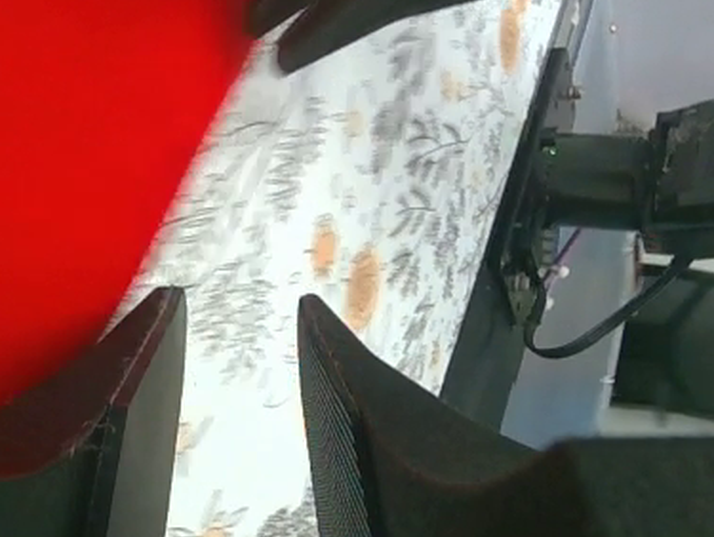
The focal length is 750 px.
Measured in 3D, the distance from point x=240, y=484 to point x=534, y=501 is 0.21 m.
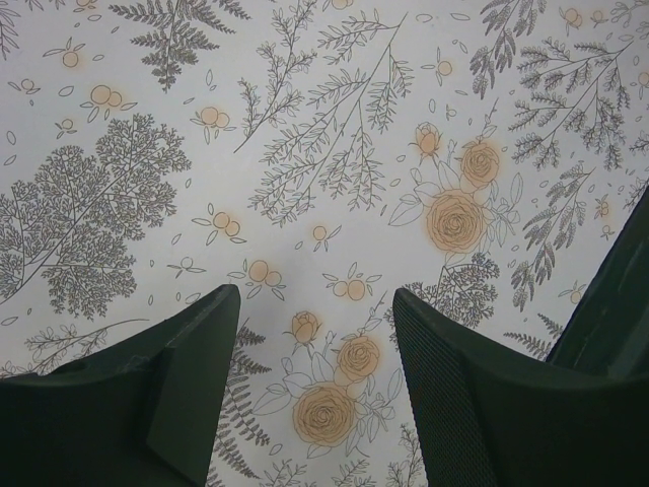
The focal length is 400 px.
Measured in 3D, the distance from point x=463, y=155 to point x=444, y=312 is 0.10 m.
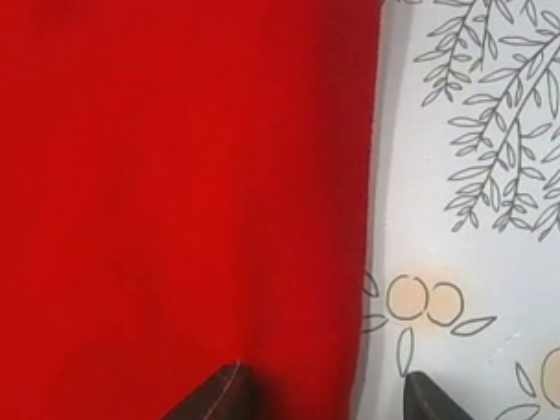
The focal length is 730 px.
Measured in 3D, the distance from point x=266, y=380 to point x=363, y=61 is 0.07 m.
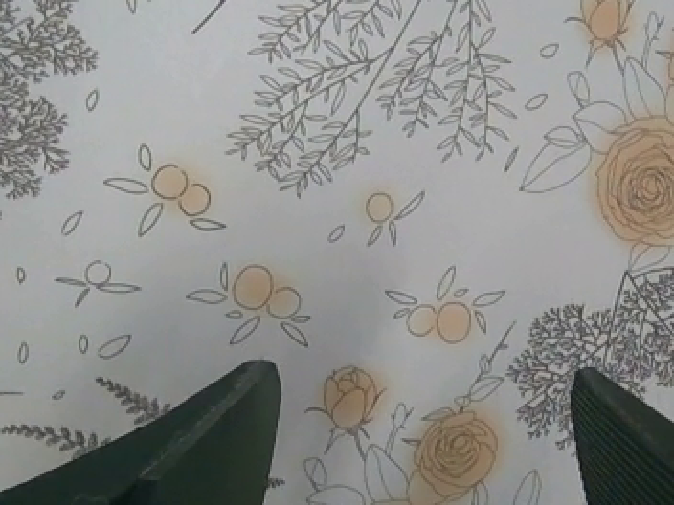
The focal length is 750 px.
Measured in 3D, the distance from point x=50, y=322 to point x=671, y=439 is 0.17 m.
